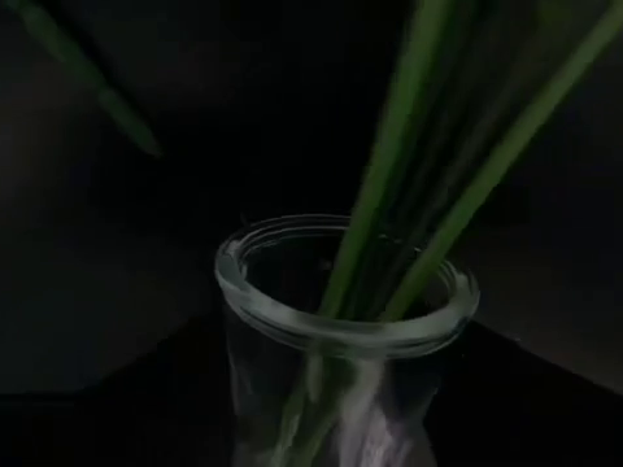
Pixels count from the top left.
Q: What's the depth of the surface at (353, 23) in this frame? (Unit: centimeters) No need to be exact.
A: 9 centimeters
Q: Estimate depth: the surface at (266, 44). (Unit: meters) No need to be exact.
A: 0.08 meters
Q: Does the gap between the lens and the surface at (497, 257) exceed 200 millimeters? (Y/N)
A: N
